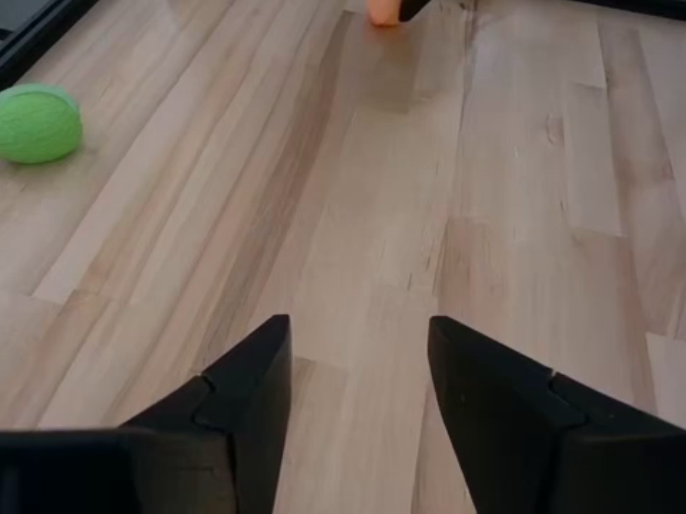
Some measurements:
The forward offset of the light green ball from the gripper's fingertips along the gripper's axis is 25 cm.
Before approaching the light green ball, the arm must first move 22 cm to the left and 3 cm up.
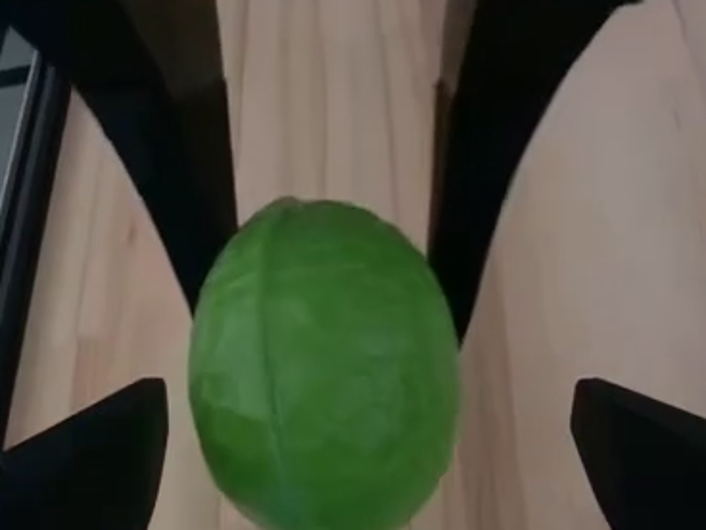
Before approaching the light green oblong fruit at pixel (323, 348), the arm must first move 1 cm to the left and 2 cm up.
